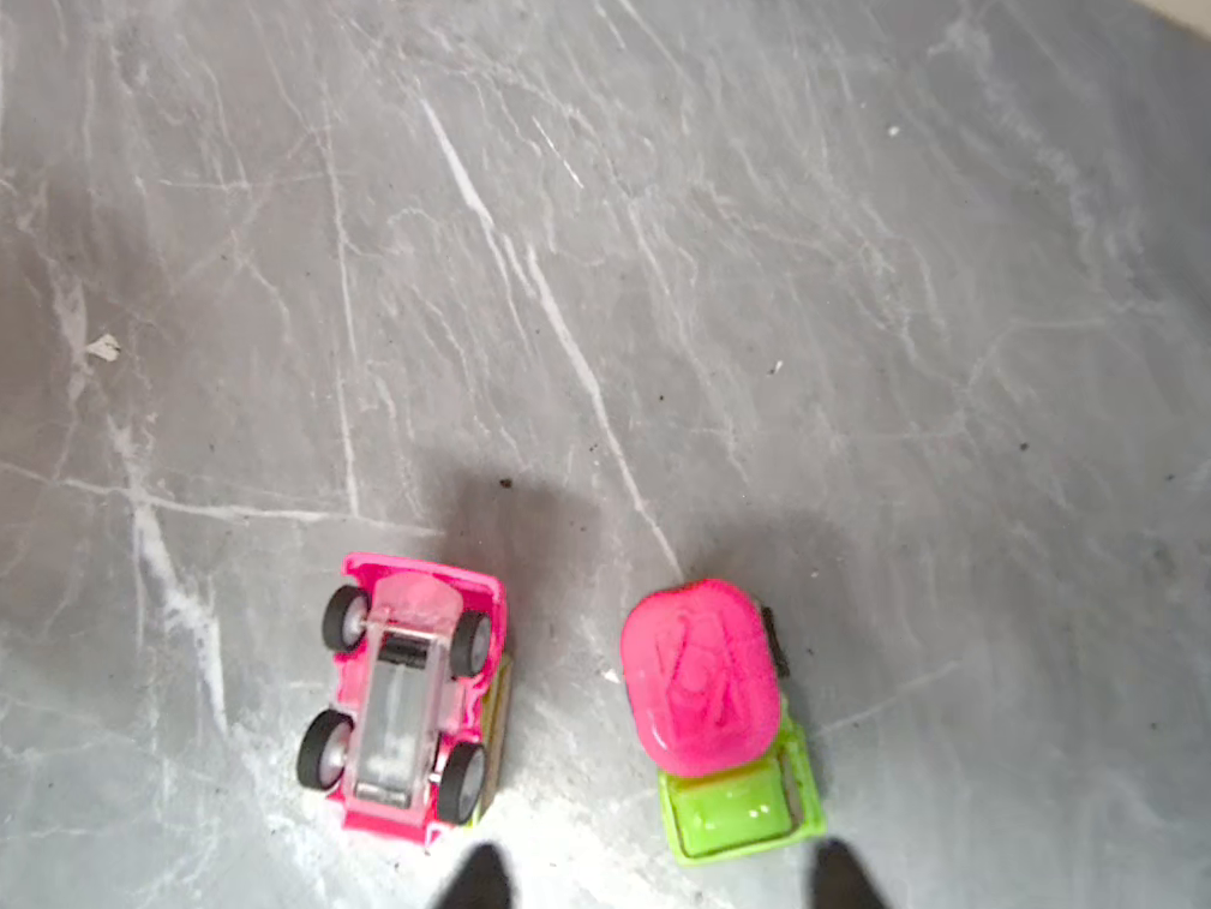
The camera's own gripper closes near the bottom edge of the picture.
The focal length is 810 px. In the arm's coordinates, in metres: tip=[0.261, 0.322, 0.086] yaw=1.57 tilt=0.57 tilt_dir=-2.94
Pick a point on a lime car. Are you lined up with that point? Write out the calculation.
Lime car: pixel (711, 721)
Going straight down, the gripper lands at: (679, 766)
Gap right in the picture ~ 0.006 m
Gap up in the picture ~ 0.007 m
Picture right, in the arm's axes = (cos(yaw), sin(yaw)) = (cos(1.57), sin(1.57)) = (0.001, 1.000)
Picture up, in the arm's axes = (-sin(yaw), cos(yaw)) = (-1.000, 0.001)
Move = gap right * picture right + gap up * picture up = 0.006 * (0.001, 1.000) + 0.007 * (-1.000, 0.001) = (-0.007, 0.006) m
Goal = tip + move = (0.261, 0.322) + (-0.007, 0.006) = (0.254, 0.328) m
Length of the move = sqrt((-0.007)**2 + 0.006**2) = 0.009 m
Lined up (within 0.02 m)? 0.009 < 0.02, so yes
